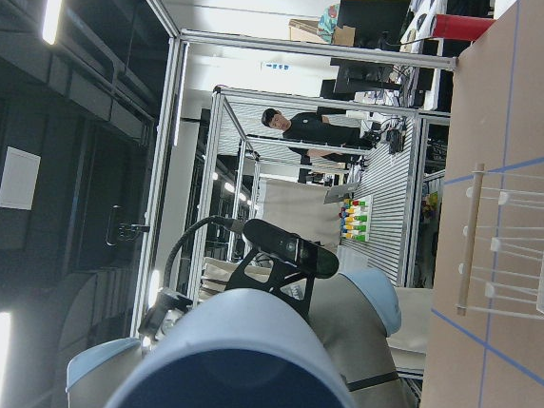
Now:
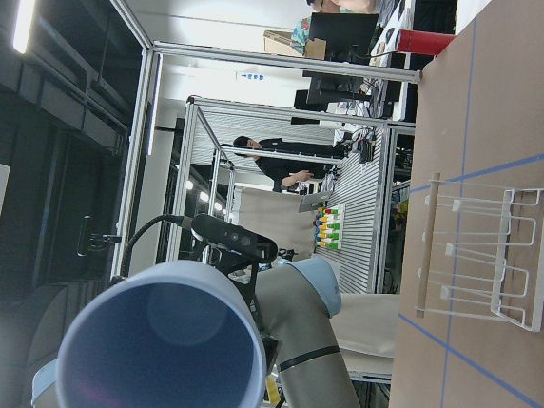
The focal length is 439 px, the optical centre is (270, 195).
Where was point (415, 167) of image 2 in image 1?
[450, 158]
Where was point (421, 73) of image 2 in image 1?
[457, 60]
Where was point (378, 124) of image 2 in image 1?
[409, 113]
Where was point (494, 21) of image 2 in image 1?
[541, 2]
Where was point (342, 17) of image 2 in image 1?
[372, 3]
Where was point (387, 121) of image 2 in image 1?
[418, 110]
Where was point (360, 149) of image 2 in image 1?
[390, 140]
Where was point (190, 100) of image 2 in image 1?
[217, 90]
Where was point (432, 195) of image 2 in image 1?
[475, 187]
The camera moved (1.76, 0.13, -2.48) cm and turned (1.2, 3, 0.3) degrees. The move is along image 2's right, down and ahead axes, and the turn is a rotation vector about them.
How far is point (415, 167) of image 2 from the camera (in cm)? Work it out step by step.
Same point in image 1: (450, 158)
Lens distortion: small
Without the rotation = (450, 158) rotated by (-1.2, -3, -0.3) degrees = (423, 167)
Disparity in x = 423 - 415 = 8 px, too small to triangulate
Estimated depth ≈ 142.4 cm
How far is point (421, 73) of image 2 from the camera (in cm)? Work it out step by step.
Same point in image 1: (457, 60)
Lens distortion: small
Without the rotation = (457, 60) rotated by (-1.2, -3, -0.3) degrees = (429, 72)
Disparity in x = 429 - 421 = 8 px, too small to triangulate
Estimated depth ≈ 144.6 cm
